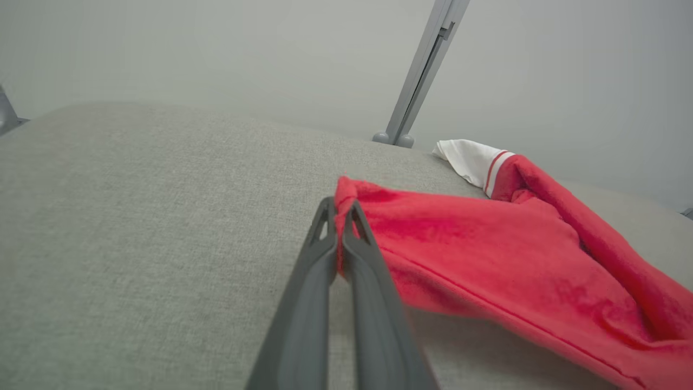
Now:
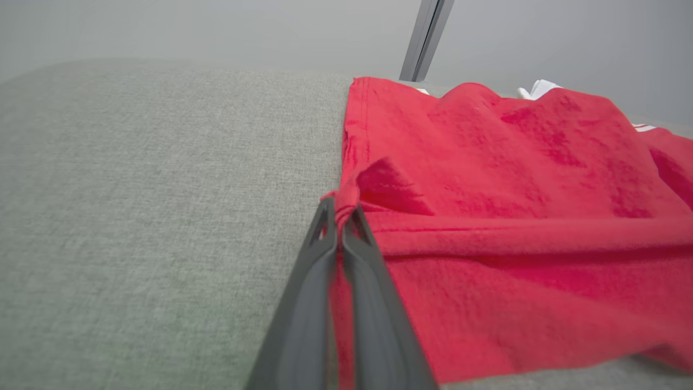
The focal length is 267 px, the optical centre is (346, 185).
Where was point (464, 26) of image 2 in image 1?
[444, 95]
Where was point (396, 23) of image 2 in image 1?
[386, 87]
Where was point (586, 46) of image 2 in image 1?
[548, 119]
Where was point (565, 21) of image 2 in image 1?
[530, 98]
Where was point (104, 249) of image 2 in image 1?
[146, 287]
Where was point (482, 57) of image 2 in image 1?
[458, 121]
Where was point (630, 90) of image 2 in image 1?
[587, 158]
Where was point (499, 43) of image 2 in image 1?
[473, 110]
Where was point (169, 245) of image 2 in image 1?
[196, 286]
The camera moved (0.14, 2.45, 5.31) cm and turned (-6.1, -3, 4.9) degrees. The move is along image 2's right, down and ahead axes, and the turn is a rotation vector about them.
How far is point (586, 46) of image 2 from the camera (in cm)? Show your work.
Match in image 1: (548, 119)
Lens distortion: too large to triangulate
Depth by eye ~ 55.0 cm
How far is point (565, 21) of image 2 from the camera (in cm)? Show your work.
Match in image 1: (530, 98)
Lens distortion: too large to triangulate
Depth by eye ~ 52.1 cm
